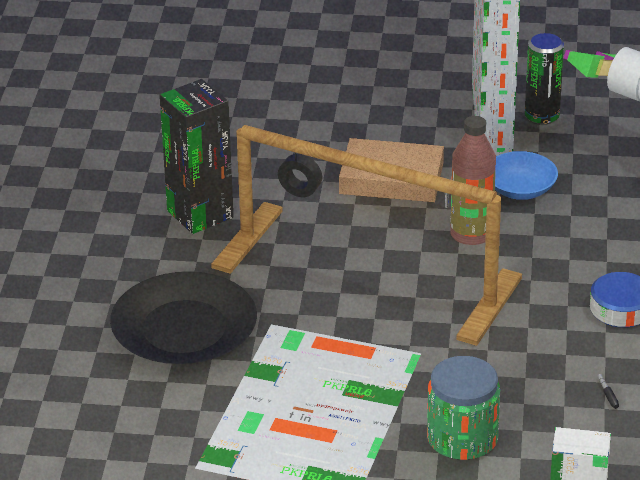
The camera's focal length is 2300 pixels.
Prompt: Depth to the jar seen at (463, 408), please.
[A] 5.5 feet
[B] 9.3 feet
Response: [B] 9.3 feet

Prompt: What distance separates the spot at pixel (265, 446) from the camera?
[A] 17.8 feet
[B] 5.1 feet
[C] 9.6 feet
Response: [C] 9.6 feet

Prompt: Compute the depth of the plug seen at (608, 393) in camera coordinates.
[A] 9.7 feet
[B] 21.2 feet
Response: [A] 9.7 feet

